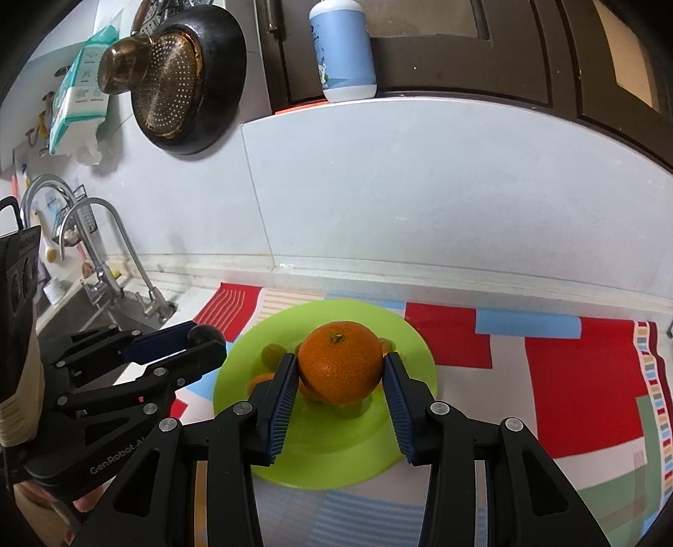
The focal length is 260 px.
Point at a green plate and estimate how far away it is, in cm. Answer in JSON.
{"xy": [332, 449], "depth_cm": 18.4}
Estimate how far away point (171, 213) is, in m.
0.37
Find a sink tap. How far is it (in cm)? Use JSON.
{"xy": [157, 304], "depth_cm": 37.6}
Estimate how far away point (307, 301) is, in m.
0.34
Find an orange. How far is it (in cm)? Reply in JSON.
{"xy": [340, 356], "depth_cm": 10.6}
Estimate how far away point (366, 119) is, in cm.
21.0
